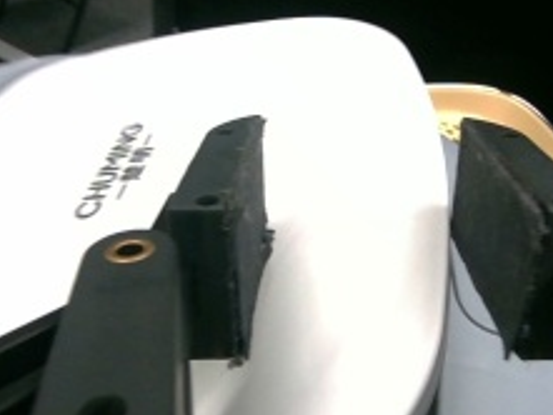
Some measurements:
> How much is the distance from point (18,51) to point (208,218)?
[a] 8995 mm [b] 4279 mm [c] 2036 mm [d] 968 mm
c
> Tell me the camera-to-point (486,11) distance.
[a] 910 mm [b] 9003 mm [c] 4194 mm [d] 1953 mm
a
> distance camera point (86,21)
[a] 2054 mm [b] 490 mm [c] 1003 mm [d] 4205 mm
a
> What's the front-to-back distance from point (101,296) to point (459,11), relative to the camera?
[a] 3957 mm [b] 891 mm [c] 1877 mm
b
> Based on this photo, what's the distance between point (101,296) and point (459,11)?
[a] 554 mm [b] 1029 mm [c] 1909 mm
b
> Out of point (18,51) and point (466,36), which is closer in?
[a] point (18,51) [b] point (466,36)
b
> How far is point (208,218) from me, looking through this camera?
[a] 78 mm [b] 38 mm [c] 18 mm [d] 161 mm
a
